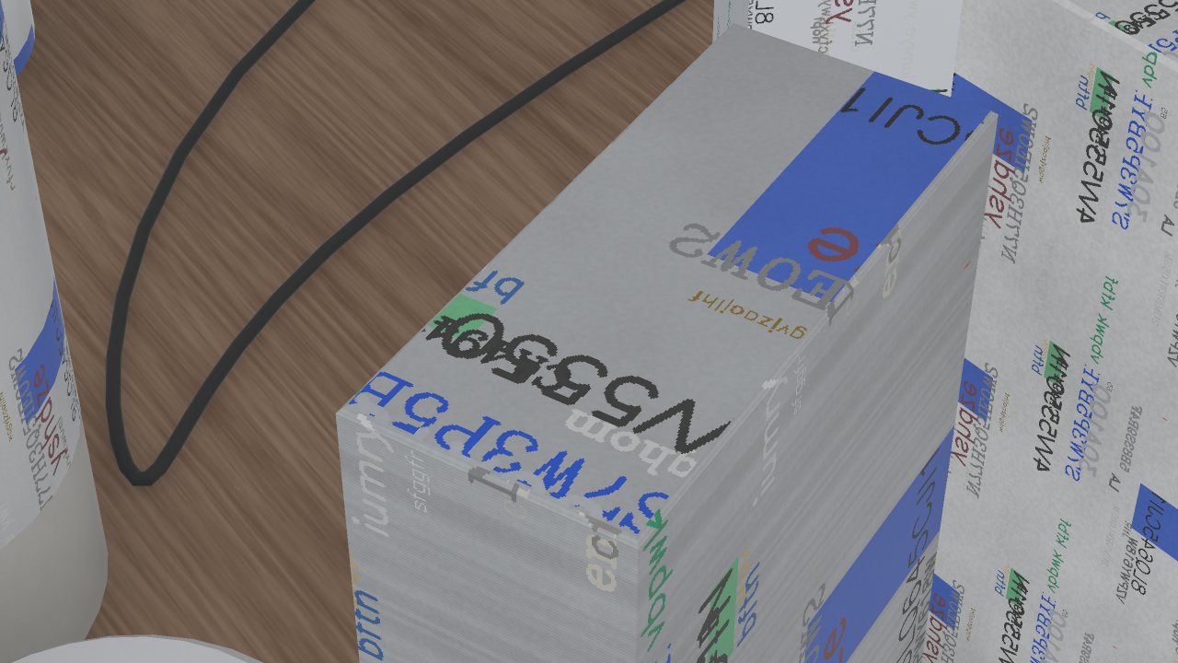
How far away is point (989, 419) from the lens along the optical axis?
0.392m

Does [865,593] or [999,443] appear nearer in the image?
[865,593]

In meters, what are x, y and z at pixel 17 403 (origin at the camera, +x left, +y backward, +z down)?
(0.100, -0.415, 0.013)

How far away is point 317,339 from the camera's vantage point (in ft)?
1.735

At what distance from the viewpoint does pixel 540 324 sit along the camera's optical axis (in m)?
0.277

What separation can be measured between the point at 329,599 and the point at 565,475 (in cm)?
22.1

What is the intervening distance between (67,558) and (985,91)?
19.8cm

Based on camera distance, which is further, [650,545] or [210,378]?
[210,378]

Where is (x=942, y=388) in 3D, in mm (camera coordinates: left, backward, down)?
(-49, -333, 8)

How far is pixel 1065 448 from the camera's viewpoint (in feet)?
1.245

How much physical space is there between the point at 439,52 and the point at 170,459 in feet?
0.523

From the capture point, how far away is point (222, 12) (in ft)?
2.053

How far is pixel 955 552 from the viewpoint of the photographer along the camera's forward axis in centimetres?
41.6

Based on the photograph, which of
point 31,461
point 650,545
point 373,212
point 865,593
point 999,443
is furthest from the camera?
point 373,212

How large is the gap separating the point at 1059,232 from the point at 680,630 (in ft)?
0.379

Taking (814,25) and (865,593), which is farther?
(814,25)

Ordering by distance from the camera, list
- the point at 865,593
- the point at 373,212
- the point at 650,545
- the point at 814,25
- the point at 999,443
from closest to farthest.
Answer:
the point at 650,545
the point at 865,593
the point at 999,443
the point at 814,25
the point at 373,212

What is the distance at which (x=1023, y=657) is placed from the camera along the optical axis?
1.356ft

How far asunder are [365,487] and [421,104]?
33.2 cm

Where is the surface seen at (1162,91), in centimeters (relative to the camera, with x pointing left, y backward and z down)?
(-7.9, -32.8, -3.3)

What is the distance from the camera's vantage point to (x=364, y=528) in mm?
277

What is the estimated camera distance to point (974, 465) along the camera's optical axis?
0.401 meters

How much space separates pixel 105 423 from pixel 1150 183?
25.3 centimetres
